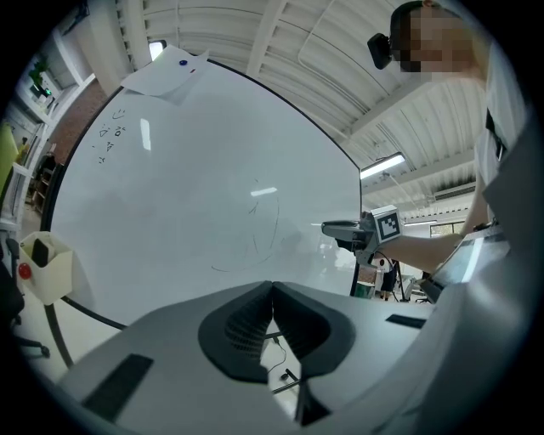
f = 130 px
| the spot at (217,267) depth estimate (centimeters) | 28.6 |
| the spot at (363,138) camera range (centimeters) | 165.6 |
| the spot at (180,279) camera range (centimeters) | 23.8 |
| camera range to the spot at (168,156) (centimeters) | 23.8 |
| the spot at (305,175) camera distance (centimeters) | 47.1 |
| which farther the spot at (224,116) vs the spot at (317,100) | spot at (317,100) |
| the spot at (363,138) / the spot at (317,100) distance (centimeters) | 100.3 |
